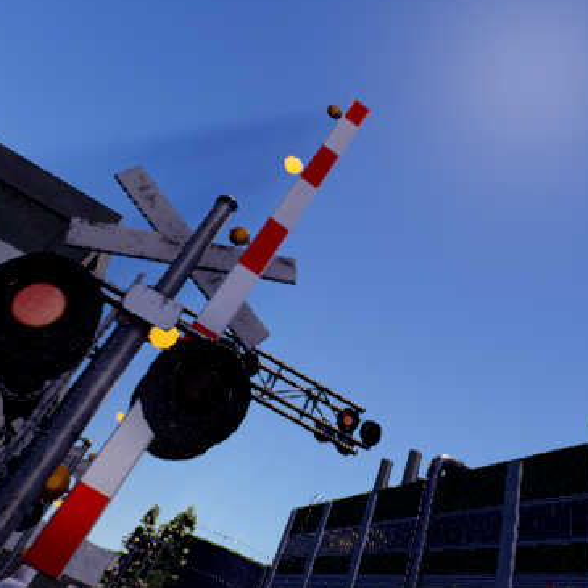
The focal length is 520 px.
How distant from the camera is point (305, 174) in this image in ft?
17.7

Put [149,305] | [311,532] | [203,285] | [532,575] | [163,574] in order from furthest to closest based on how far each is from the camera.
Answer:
[163,574] > [311,532] > [532,575] > [203,285] > [149,305]

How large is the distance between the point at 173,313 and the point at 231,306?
0.53 m

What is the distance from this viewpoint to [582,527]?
2416 cm

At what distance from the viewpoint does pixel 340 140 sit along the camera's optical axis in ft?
19.0

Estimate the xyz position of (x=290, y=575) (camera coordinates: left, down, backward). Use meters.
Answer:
(-0.35, 23.87, -50.34)

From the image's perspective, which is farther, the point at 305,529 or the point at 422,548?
the point at 305,529

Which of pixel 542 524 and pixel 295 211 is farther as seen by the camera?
pixel 542 524

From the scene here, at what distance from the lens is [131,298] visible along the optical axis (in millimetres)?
4098

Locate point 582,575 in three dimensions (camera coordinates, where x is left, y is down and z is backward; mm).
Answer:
(-12602, 11926, -23030)

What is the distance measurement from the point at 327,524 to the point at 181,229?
159ft

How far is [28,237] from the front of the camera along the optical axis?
1611 centimetres

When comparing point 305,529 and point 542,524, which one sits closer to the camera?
point 542,524

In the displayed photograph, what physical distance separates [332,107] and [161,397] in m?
3.87

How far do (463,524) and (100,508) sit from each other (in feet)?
108

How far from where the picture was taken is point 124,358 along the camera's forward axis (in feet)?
13.2

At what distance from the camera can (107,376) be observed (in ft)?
12.9

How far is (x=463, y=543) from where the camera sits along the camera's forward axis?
31124mm

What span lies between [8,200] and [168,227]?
542 inches

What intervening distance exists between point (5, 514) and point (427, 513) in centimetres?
3385

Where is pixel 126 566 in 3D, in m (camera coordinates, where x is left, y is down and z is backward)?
(24.40, 40.24, -91.95)

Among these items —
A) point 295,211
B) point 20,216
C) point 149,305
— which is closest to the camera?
point 149,305

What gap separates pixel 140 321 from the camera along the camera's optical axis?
13.6 feet
